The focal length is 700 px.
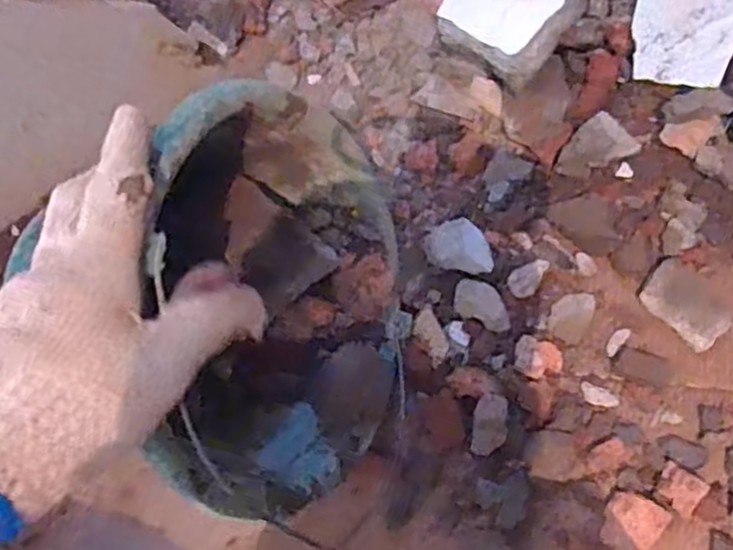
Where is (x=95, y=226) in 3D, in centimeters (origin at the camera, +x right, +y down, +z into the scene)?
(-12.0, -2.2, 35.0)

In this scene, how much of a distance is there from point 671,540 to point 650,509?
4.1cm

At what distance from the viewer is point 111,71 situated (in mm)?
625

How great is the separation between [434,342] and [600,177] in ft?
0.68

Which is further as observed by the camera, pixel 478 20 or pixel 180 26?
pixel 180 26

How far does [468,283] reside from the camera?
0.56 meters

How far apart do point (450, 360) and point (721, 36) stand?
326 mm

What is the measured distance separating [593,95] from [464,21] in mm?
130

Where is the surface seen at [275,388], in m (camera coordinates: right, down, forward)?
(-0.064, 0.087, 0.551)

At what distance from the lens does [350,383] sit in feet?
1.81

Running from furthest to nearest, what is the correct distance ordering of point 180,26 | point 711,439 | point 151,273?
point 180,26
point 711,439
point 151,273

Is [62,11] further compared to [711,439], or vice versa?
[62,11]

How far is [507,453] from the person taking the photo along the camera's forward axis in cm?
53.0

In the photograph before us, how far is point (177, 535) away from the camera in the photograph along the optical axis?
0.57 meters

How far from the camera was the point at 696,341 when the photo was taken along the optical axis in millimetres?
525

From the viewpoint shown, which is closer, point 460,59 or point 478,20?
point 478,20

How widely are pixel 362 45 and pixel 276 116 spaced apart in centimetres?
22.2

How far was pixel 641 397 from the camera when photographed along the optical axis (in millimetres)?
531

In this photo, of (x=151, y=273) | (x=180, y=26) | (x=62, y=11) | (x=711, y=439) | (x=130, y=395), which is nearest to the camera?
(x=130, y=395)

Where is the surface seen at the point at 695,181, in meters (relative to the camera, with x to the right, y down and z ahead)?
(0.283, -0.081, 0.557)

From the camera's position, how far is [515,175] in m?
0.60

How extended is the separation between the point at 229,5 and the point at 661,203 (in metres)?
0.42

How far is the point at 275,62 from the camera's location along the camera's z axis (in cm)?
68.7
